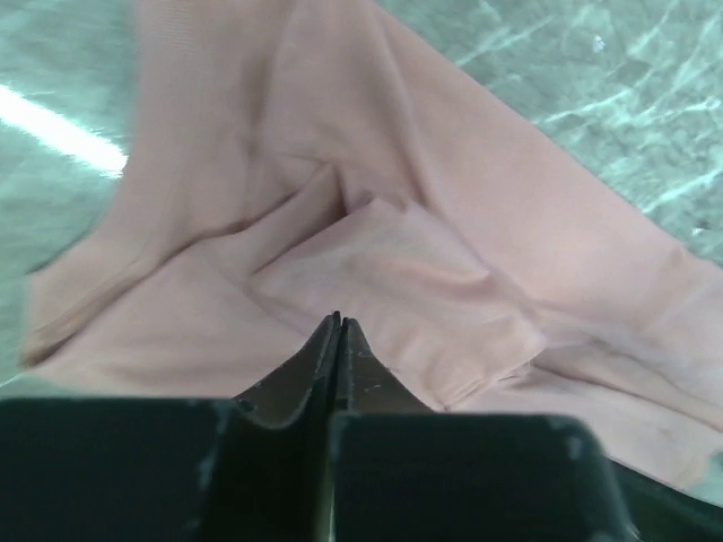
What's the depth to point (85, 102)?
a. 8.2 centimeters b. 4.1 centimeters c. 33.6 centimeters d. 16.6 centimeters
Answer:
d
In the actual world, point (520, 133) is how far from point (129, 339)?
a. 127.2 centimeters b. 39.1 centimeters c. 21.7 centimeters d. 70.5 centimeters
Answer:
c
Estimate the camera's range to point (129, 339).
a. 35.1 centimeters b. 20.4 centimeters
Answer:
b
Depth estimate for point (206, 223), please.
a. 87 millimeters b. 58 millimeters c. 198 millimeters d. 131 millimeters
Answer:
c
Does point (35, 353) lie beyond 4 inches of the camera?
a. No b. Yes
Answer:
b
